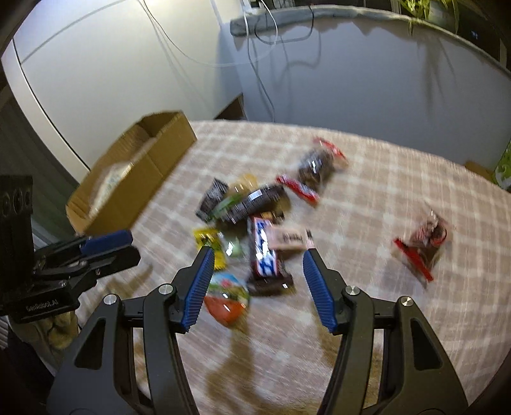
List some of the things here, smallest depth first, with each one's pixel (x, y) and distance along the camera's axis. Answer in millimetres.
1. dark brown candy bar: [269, 286], 153 mm
2. dark brown candy bar: [260, 200], 191 mm
3. yellow candy packet: [207, 237], 199 mm
4. clear red candy bag: [311, 174], 206 mm
5. dark brown candy bar: [216, 193], 230 mm
6. cardboard box: [168, 136], 273 mm

